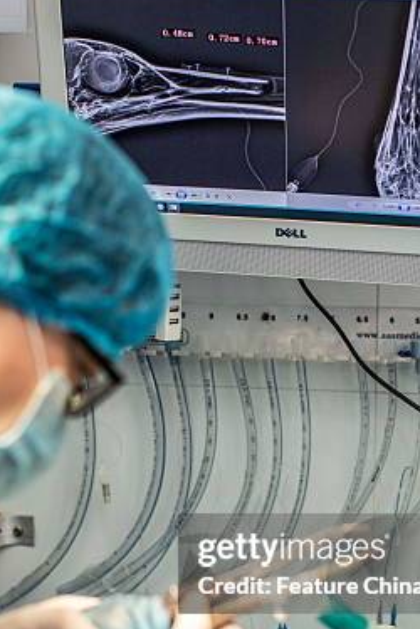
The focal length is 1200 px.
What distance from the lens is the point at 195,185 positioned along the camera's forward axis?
2210mm

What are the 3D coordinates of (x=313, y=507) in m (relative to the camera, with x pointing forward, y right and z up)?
(2.47, 0.21, -0.40)

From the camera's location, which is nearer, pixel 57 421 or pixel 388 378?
pixel 57 421

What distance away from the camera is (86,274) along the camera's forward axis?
1.02 metres

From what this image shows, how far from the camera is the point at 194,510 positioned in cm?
249

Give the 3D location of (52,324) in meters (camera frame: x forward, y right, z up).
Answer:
(1.04, -0.14, -0.01)

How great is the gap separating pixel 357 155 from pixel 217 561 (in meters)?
0.89

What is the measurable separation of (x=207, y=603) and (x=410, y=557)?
1.09m

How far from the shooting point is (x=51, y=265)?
1.00 meters

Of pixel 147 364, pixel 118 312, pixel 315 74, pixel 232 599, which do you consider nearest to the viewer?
pixel 118 312

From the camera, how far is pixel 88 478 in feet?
8.27

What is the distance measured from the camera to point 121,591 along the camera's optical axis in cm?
250

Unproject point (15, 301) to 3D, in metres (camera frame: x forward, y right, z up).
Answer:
(1.01, -0.16, 0.01)

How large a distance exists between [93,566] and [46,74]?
40.0 inches

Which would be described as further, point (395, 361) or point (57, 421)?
point (395, 361)

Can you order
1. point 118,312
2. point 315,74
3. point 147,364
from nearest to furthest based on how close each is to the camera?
point 118,312 < point 315,74 < point 147,364

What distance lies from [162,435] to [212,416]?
114 mm

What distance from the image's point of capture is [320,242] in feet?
7.14

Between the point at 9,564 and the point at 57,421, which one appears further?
the point at 9,564

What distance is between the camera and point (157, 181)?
2.22 m

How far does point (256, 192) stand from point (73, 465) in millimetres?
737

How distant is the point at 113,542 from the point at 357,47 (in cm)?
113

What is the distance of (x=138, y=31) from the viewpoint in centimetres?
214
